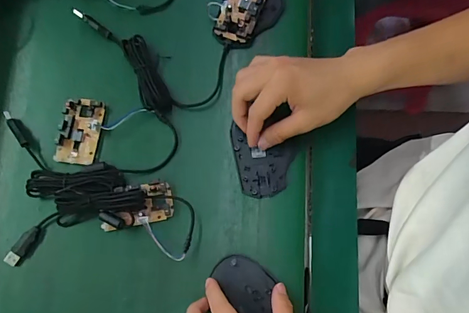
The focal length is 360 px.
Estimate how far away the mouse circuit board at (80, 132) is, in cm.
42.4
